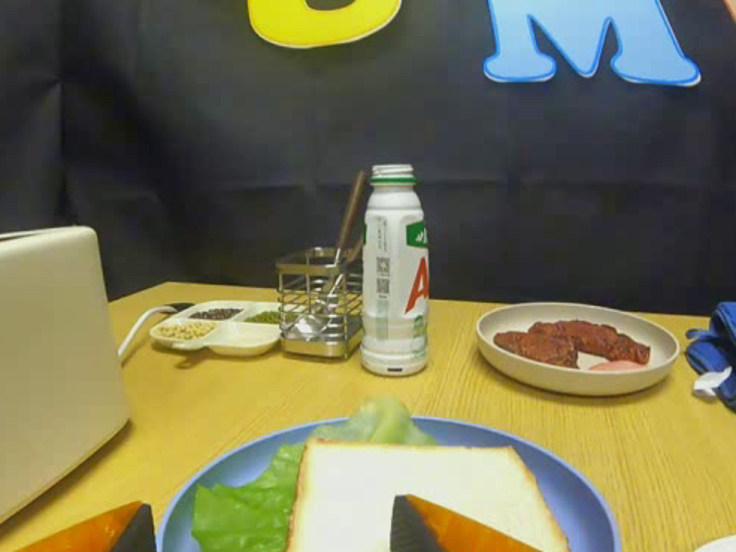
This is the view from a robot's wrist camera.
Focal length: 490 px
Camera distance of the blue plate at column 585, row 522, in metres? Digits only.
0.190
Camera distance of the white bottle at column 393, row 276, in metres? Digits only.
0.426
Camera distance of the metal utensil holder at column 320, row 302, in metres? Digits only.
0.498
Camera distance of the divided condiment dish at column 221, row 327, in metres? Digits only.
0.540
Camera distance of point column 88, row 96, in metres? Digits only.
0.884
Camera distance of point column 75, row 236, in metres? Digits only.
0.255
